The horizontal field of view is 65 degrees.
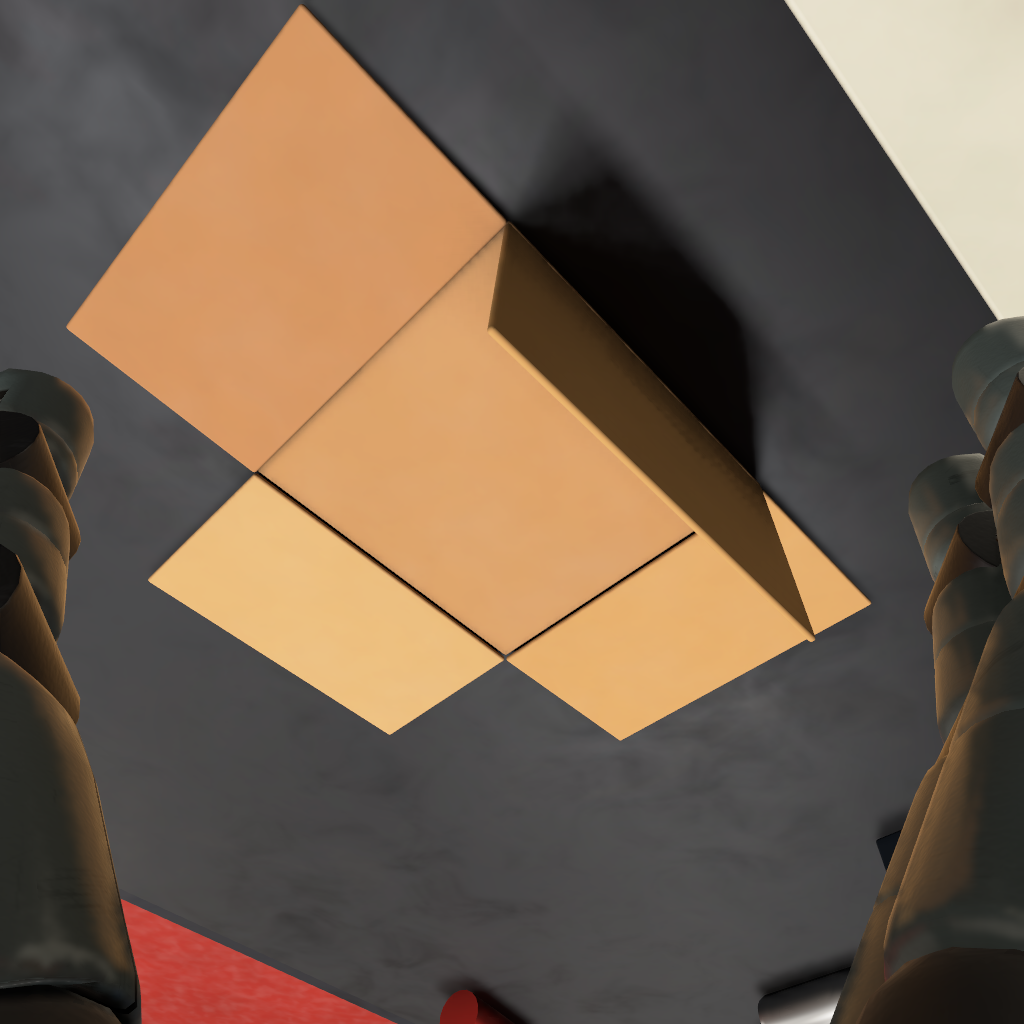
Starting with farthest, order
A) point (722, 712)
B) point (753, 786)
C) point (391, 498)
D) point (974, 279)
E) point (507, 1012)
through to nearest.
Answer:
point (507, 1012) → point (753, 786) → point (722, 712) → point (391, 498) → point (974, 279)

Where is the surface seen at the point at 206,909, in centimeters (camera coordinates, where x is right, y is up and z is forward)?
(-24.4, -31.7, 64.3)

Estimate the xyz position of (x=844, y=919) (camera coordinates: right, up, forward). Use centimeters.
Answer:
(25.2, -30.8, 61.0)

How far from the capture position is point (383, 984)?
2.322 feet

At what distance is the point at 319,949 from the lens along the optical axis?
0.675 m

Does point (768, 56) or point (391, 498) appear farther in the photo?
point (391, 498)

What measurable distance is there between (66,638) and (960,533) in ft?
1.580

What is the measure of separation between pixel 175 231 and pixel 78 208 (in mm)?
39

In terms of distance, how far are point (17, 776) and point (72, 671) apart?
0.481m

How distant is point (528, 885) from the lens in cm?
60.1

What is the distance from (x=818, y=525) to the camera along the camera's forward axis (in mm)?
394

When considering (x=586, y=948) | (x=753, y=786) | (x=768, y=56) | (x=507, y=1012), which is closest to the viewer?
(x=768, y=56)

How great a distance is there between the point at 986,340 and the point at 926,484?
0.97 inches

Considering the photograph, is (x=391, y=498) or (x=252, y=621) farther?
(x=252, y=621)

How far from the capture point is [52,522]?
0.100 metres

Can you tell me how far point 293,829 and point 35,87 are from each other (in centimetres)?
47.0

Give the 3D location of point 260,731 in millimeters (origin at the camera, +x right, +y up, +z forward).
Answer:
(-158, -138, 507)

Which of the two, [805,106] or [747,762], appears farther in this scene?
[747,762]

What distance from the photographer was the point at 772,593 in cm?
28.9

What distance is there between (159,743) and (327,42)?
426mm

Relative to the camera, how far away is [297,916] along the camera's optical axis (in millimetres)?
644

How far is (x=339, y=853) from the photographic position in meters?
0.586

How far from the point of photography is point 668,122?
291 mm
